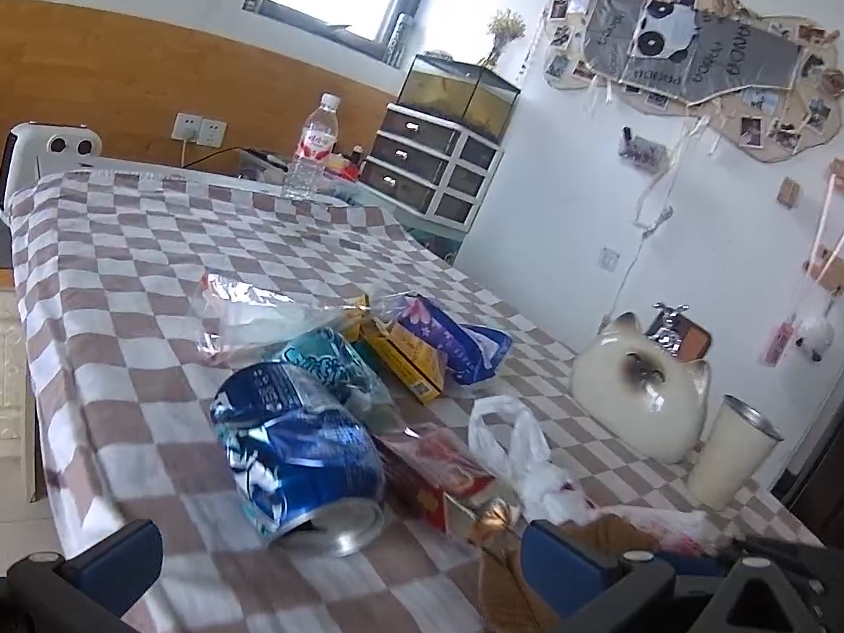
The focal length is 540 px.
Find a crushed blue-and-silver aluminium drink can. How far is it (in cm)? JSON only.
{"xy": [304, 463], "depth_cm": 22.2}
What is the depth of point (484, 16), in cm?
135.7
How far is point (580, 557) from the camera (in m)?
0.11
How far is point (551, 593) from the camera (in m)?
0.12
